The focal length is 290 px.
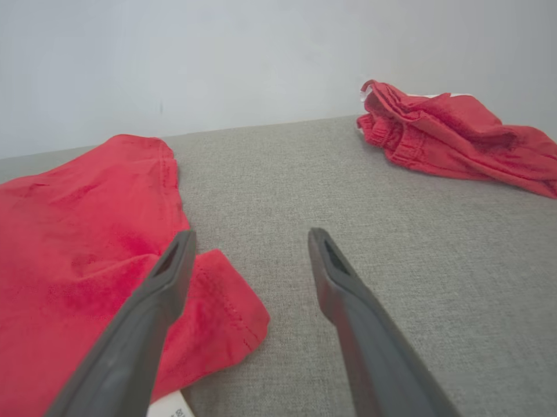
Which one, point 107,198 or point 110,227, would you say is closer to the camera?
point 110,227

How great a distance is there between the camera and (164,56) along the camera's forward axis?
481 millimetres

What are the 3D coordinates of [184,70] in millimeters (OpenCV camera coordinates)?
(-162, -239, 495)

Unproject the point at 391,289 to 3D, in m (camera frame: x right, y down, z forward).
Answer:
(0.068, 0.049, 0.171)

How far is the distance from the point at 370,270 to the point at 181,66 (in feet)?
1.565

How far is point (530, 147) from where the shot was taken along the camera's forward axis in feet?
0.778

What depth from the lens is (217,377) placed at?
0.137m

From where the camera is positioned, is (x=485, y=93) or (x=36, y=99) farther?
(x=485, y=93)

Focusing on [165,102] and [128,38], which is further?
[165,102]

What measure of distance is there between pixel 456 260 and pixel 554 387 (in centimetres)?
8.0

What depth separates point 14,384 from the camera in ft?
0.417

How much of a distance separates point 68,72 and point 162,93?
16.3 cm

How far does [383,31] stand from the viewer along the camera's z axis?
48.5cm

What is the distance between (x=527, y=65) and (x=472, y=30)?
13.2 centimetres

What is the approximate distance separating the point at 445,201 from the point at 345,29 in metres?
0.378

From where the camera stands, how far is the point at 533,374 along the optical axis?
132mm

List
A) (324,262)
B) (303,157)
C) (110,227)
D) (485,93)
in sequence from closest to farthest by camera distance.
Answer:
(324,262)
(110,227)
(303,157)
(485,93)

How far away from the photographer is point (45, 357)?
0.139 m

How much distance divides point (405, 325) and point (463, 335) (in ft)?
0.096

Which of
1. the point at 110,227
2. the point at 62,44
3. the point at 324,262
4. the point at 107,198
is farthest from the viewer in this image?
the point at 62,44

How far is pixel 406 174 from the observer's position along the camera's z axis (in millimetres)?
264

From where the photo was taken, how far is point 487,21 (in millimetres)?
485

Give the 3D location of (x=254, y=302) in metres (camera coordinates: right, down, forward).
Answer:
(-0.012, 0.046, 0.134)
